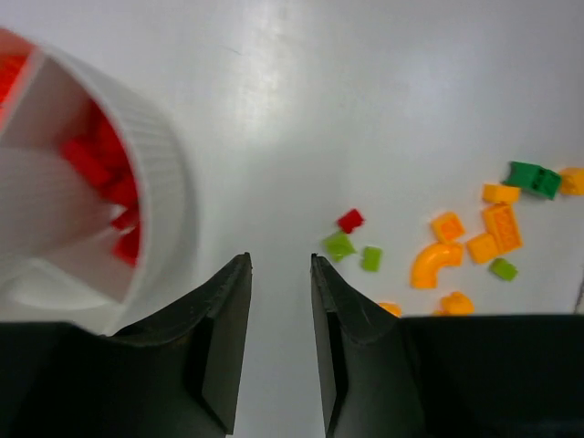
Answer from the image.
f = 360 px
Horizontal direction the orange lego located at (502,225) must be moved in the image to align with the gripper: left.
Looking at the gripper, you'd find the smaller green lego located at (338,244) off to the right in this shot.
